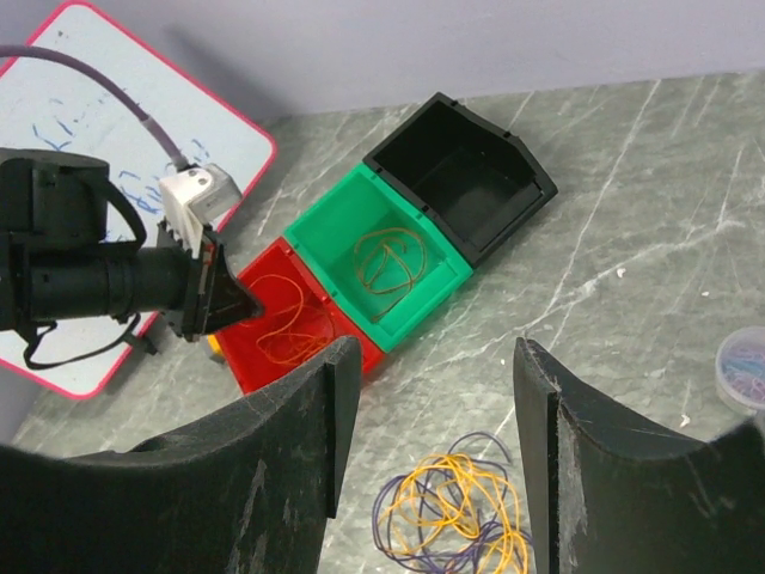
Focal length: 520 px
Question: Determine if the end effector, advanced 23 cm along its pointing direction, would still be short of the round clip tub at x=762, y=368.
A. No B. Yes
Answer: A.

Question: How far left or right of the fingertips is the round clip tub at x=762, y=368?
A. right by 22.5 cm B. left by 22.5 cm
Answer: A.

